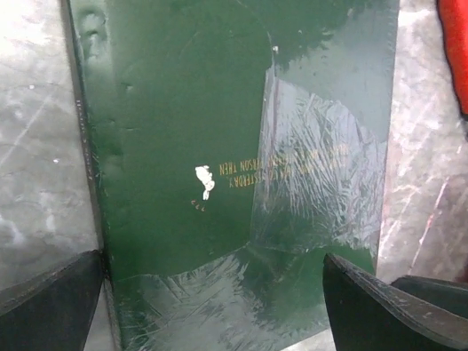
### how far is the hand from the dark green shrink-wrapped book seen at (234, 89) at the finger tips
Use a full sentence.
Right now, the dark green shrink-wrapped book is 6.6 cm from the gripper tips.

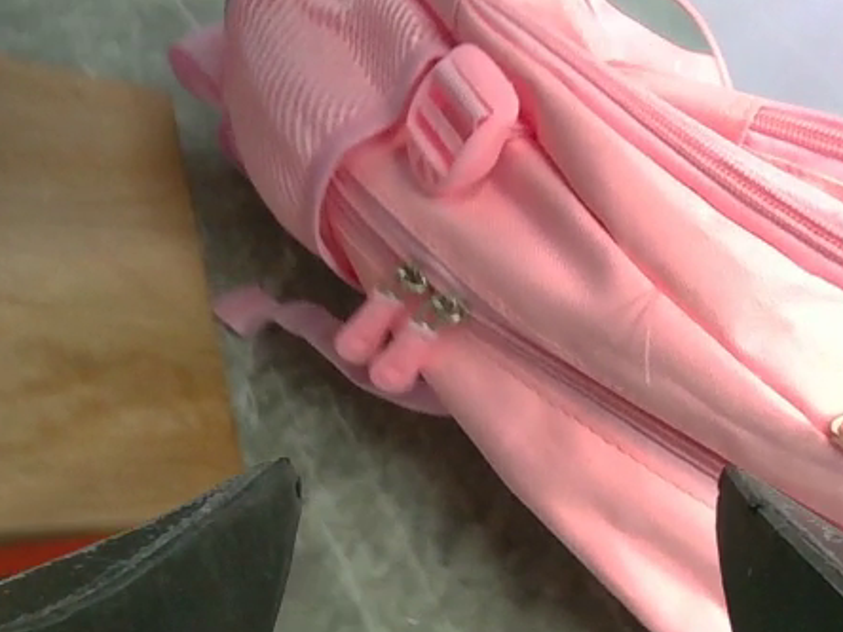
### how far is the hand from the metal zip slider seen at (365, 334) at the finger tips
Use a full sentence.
Right now, the metal zip slider seen at (365, 334) is 13.2 cm from the gripper tips.

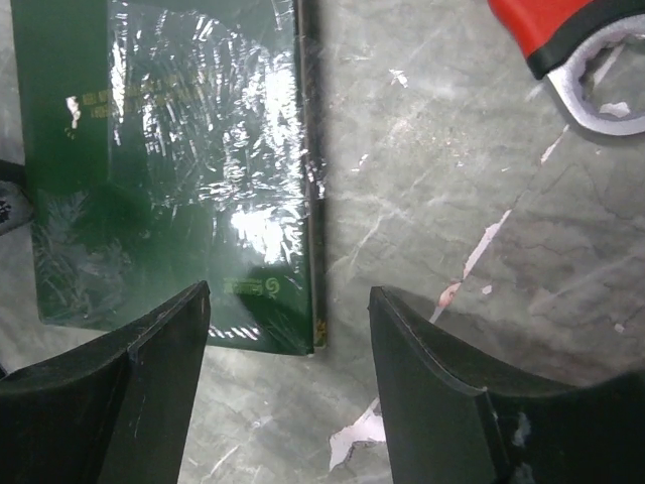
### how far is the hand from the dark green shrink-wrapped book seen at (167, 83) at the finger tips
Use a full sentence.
Right now, the dark green shrink-wrapped book is 9.4 cm from the gripper tips.

